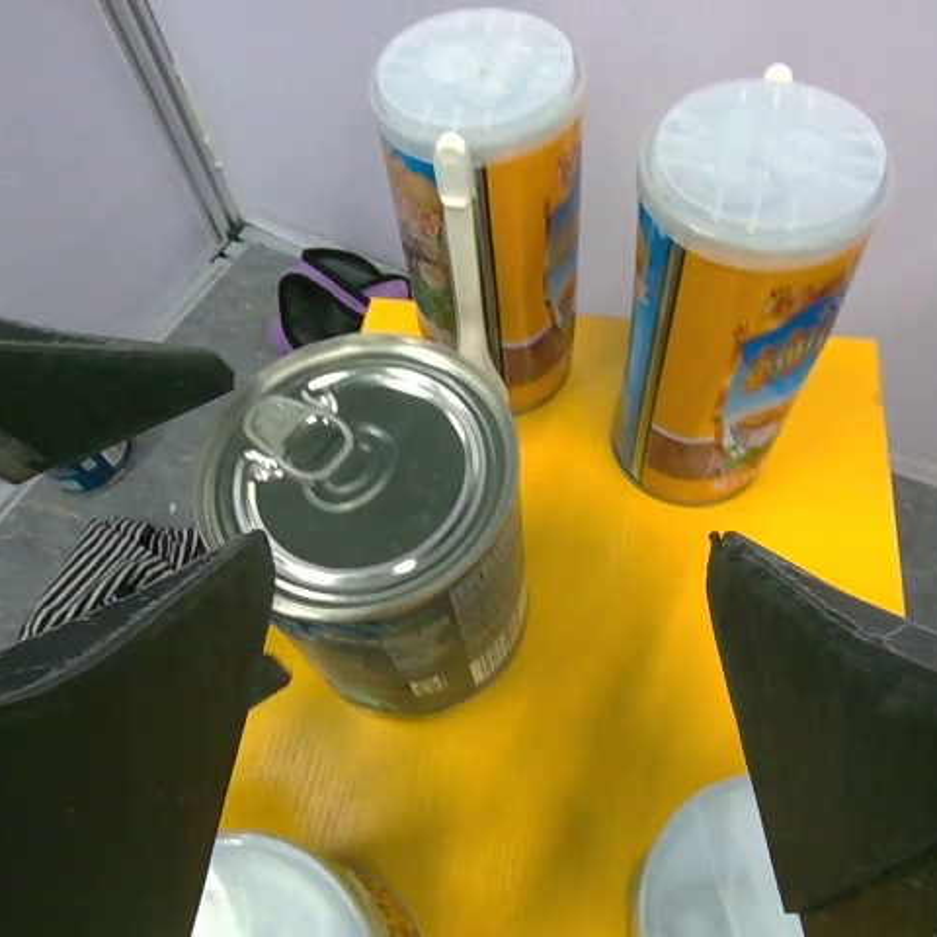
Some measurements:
If I add a logo on one half, which half keeps it off the pale-lidded tub at (762, 174), right or left?
Left.
To move the pale-lidded tub at (762, 174) farther from the middle of the picture, which way would it have to go, left or right?
Right.
